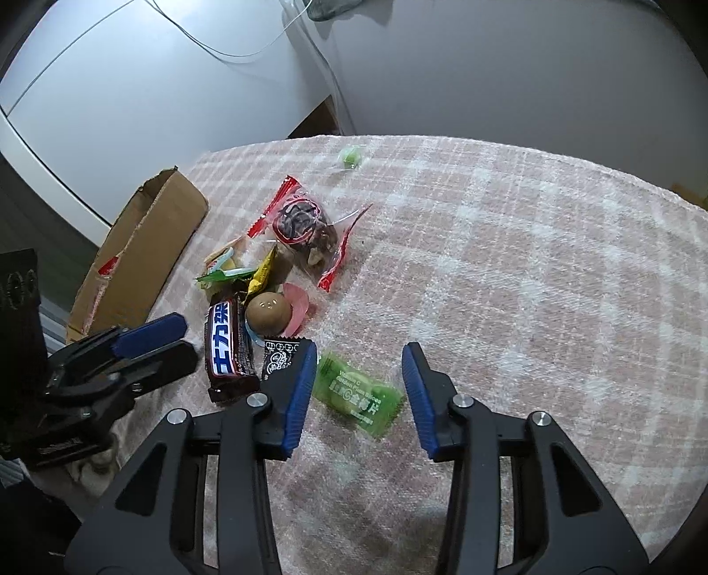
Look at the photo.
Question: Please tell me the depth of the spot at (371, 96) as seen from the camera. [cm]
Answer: Its depth is about 60.1 cm.

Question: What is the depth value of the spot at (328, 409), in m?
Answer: Around 0.127 m.

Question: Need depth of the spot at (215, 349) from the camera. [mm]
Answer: 144 mm from the camera.

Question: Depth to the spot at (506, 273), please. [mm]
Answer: Its depth is about 126 mm.

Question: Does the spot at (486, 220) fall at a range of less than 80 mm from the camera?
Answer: No.

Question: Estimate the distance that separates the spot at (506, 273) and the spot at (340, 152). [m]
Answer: Around 0.176 m.

